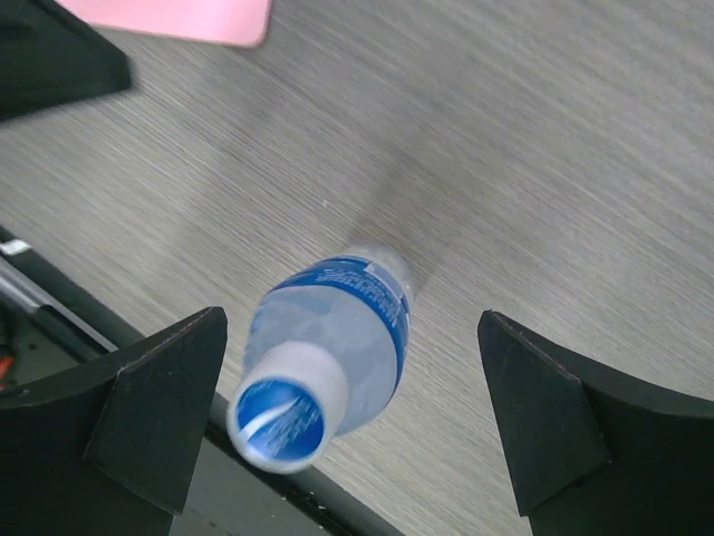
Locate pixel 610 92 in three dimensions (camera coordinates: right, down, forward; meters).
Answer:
(0.160, -0.111, 0.274)

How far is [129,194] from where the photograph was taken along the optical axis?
338 mm

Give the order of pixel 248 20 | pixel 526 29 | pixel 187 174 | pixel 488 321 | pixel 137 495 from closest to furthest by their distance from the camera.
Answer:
pixel 137 495
pixel 488 321
pixel 526 29
pixel 248 20
pixel 187 174

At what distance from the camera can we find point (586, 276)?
291 mm

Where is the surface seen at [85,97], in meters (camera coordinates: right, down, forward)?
(-0.092, -0.057, 0.146)

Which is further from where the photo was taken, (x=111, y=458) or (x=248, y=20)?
(x=248, y=20)

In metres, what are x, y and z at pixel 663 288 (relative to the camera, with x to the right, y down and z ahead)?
(0.200, 0.014, 0.284)

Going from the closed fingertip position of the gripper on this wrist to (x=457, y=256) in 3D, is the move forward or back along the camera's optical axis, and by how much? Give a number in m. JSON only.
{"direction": "forward", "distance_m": 0.154}

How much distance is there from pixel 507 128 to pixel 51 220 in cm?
35.8

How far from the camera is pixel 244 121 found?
31.5cm

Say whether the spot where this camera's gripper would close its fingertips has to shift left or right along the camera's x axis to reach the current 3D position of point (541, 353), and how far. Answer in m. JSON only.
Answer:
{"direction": "right", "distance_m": 0.046}

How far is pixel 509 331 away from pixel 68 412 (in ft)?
0.336

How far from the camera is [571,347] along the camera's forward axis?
0.299 m

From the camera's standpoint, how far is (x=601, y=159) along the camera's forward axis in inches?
11.02

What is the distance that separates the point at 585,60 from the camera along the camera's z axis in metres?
0.274

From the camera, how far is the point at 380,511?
0.339m

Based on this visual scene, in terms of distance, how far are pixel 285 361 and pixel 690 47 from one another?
0.309 metres

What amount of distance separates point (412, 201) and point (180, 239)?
17.9 cm

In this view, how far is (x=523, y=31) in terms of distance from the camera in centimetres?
27.8

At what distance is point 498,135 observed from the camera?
0.288m

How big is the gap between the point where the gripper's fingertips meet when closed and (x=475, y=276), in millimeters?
175

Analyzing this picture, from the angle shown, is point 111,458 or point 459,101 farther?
point 459,101

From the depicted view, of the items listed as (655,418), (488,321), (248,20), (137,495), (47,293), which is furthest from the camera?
(47,293)

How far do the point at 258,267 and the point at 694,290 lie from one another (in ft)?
0.977

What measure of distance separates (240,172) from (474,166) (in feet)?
0.549

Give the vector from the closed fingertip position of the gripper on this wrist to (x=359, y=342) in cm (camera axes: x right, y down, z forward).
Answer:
(0.3, 0.7, -0.5)

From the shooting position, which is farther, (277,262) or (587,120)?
(277,262)
